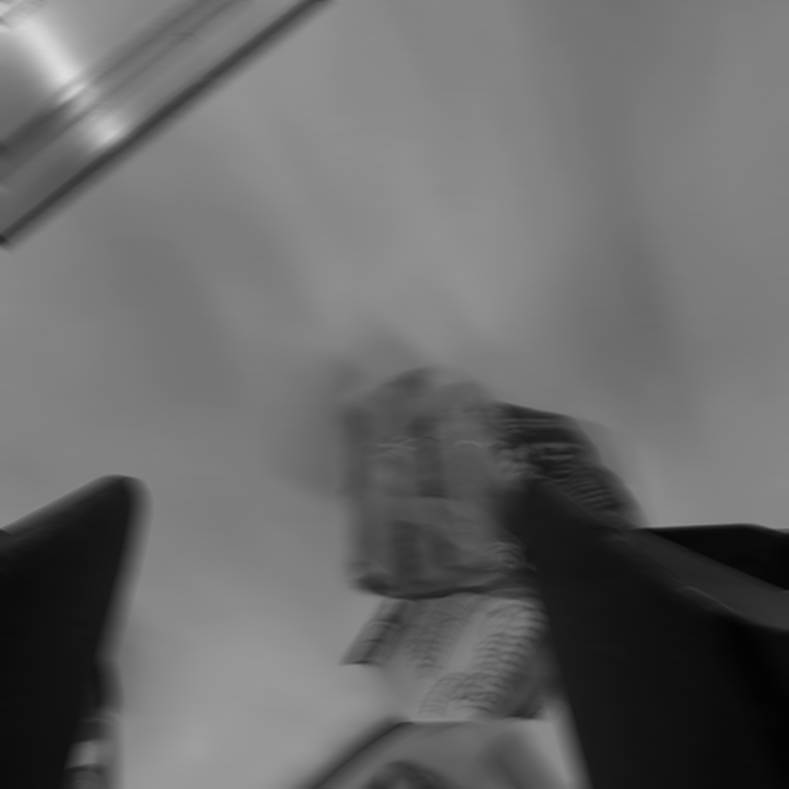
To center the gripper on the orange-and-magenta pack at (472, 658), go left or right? right
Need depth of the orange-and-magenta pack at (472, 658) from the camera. about 34.7 cm
